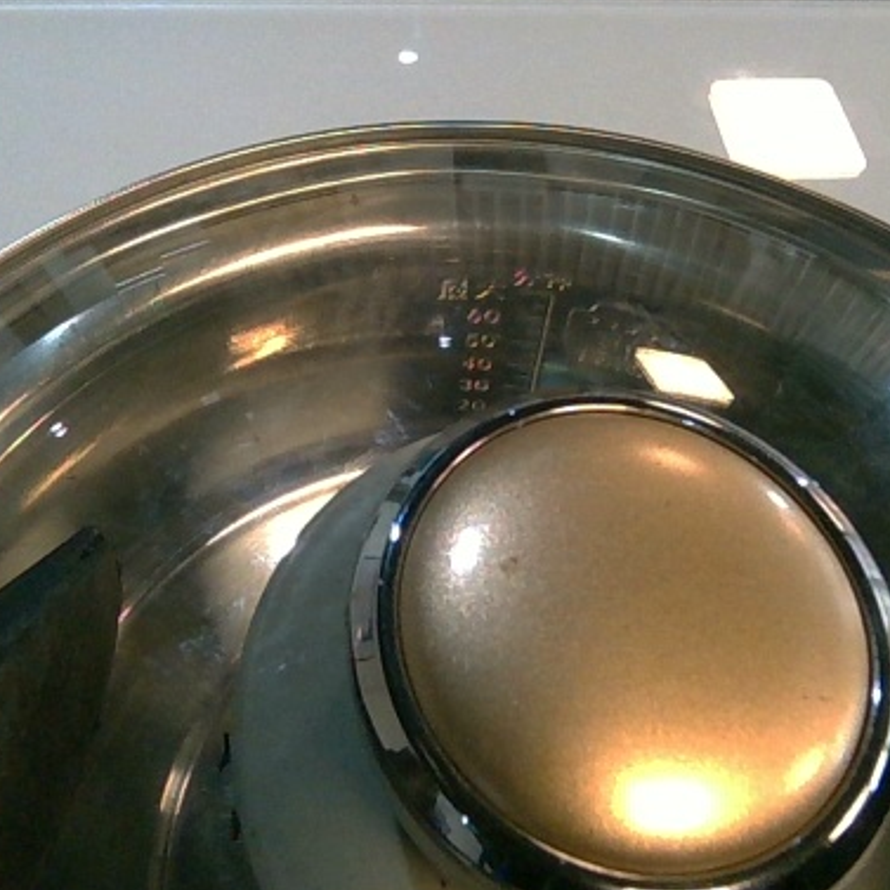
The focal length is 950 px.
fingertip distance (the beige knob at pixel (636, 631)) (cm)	3
